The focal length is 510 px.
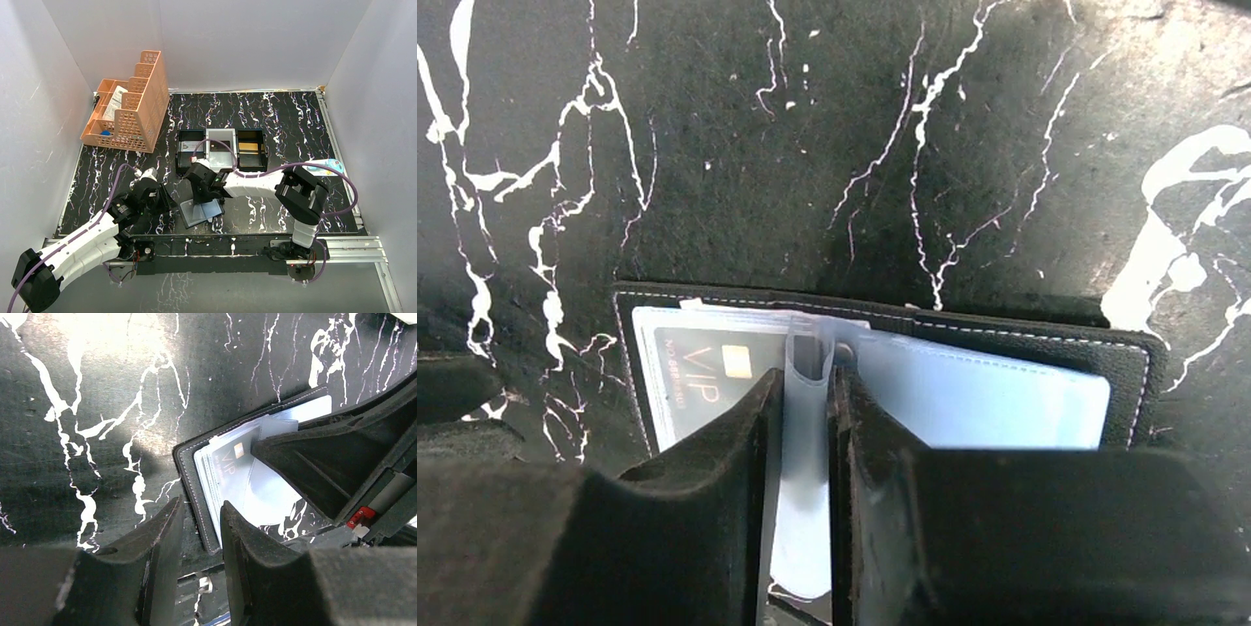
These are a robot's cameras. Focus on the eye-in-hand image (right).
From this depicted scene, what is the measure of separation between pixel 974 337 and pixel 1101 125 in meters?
0.06

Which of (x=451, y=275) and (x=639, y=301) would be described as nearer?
(x=639, y=301)

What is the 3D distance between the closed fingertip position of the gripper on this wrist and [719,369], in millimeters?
31

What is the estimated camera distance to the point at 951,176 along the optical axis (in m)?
0.12

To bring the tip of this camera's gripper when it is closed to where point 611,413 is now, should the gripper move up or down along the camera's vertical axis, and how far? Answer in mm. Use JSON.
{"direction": "down", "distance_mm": 20}

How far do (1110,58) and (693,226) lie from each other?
0.11 m

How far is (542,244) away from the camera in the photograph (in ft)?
0.56

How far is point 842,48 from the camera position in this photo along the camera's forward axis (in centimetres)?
11.7

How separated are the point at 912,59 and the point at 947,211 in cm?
3.5

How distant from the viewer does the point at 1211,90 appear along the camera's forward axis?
10.0 cm

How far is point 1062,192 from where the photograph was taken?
0.380 feet

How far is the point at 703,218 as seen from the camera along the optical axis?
0.482 ft

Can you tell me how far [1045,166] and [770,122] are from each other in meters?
0.07

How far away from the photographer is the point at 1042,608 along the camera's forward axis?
2.9 cm

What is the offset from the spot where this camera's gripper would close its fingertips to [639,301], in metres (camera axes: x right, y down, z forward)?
(-0.055, -0.022, 0.016)

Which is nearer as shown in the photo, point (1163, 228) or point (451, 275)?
point (1163, 228)

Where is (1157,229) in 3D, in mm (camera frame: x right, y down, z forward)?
(72, -20, 113)

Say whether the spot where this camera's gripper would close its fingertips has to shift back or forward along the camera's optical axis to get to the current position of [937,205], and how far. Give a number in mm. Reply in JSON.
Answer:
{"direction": "back", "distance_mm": 24}

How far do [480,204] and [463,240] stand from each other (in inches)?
0.76

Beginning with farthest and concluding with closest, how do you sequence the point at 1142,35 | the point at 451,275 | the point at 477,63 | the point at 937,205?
the point at 451,275 > the point at 477,63 > the point at 937,205 > the point at 1142,35

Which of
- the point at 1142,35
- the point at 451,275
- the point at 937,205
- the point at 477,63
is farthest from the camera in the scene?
the point at 451,275

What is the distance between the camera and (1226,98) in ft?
0.33

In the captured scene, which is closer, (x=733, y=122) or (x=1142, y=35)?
(x=1142, y=35)

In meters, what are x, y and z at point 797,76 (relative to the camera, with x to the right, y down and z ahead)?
(-0.009, -0.058, 0.122)

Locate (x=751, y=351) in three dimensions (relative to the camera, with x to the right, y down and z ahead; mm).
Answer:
(-25, 10, 156)

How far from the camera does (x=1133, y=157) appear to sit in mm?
109

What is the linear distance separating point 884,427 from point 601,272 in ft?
0.39
